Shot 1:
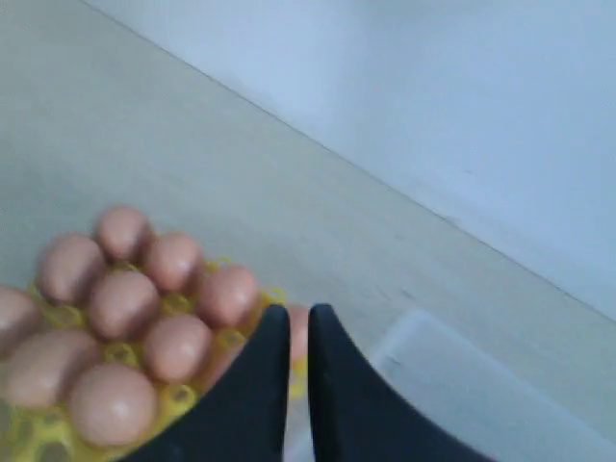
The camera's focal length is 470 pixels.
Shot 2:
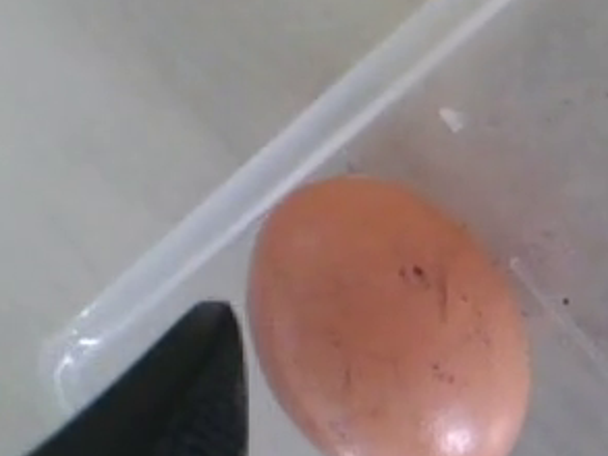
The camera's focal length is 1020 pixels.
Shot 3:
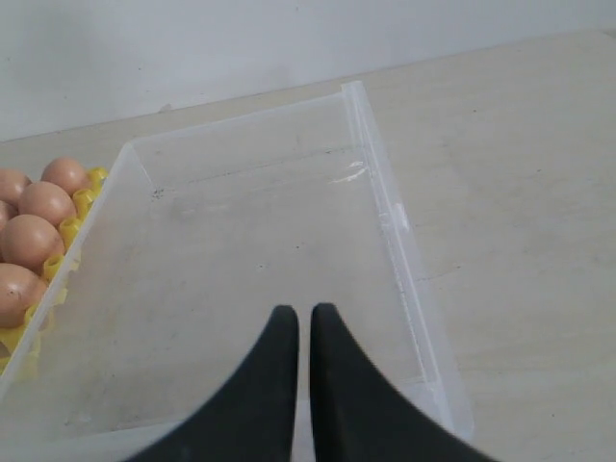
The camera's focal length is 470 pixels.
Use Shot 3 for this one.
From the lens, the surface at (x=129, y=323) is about 36.3 centimetres away.
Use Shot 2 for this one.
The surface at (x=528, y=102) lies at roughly 18.1 centimetres from the camera.
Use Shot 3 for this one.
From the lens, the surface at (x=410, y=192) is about 42.6 centimetres away.
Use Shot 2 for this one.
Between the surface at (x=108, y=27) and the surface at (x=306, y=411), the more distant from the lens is the surface at (x=108, y=27).
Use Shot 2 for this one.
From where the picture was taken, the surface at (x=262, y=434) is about 24.8 centimetres away.
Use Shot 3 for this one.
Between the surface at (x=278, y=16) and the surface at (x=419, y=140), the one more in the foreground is the surface at (x=419, y=140).
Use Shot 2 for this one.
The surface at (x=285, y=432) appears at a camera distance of 24.3 centimetres.
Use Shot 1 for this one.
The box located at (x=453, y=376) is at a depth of 38.1 centimetres.
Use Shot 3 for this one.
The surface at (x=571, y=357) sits 27.6 centimetres from the camera.
